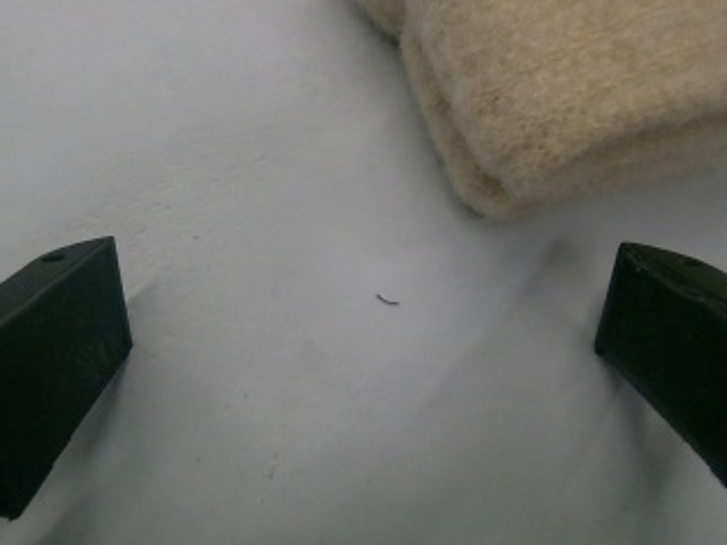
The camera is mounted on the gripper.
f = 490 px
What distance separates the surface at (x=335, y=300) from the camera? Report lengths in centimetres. 9.8
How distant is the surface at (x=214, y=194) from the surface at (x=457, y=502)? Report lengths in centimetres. 7.7
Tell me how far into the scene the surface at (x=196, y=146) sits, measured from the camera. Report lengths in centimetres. 11.0
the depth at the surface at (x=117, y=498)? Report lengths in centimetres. 7.9
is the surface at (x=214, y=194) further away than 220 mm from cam No
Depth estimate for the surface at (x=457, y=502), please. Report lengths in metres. 0.084
